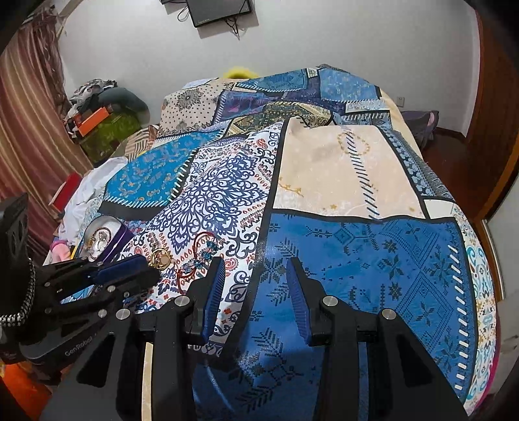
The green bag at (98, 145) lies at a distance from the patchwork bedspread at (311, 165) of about 175.5 centimetres.
